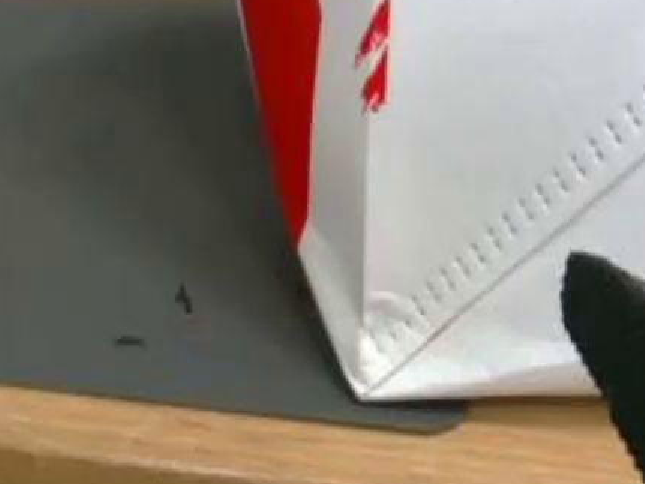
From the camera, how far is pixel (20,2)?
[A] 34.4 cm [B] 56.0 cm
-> B
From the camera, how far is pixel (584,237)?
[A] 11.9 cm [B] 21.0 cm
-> B
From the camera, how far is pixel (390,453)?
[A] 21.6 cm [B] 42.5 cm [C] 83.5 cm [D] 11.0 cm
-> A
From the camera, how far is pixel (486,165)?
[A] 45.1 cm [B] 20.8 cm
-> B
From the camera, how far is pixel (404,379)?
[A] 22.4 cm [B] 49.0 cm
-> A
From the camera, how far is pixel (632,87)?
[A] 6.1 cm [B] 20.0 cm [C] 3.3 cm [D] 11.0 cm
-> B
